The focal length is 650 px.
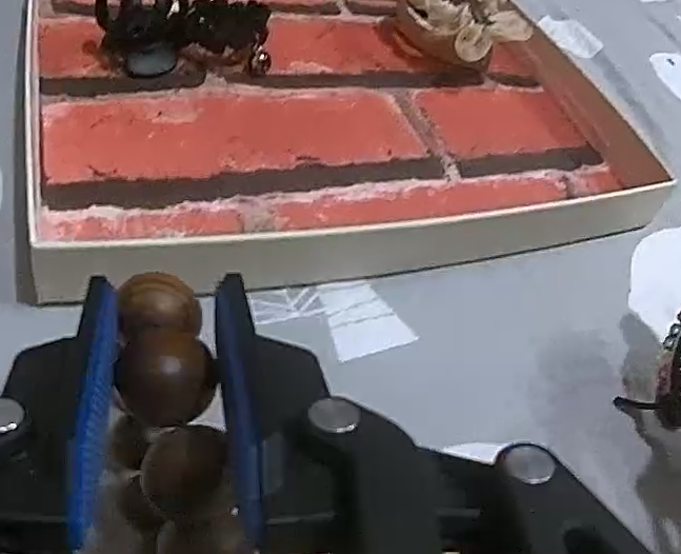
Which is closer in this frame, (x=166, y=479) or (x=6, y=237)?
(x=166, y=479)

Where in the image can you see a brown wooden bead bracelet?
(166, 370)

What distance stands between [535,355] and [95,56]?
0.890ft

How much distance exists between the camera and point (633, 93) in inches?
17.76

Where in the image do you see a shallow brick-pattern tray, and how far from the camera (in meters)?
(351, 249), 0.254 meters

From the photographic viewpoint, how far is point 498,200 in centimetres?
33.5

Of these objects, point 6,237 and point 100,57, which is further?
point 100,57

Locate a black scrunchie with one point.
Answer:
(229, 26)

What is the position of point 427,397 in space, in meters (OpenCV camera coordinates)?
(0.035, 0.048, 0.251)

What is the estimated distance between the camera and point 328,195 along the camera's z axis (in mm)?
302

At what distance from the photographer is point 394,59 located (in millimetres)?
396

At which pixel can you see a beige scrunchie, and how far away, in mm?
(456, 5), 370 mm

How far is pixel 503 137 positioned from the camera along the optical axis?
373 millimetres

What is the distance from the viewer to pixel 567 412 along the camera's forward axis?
263 millimetres

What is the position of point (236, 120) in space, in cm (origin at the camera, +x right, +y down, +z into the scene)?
(-5.2, -7.9, 31.7)

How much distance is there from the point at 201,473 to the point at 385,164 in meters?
0.240

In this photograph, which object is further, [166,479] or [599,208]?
[599,208]

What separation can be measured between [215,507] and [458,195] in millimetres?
246

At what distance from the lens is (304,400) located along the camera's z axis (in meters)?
0.089

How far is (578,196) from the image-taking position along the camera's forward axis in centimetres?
35.8

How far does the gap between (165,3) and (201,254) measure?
0.548ft
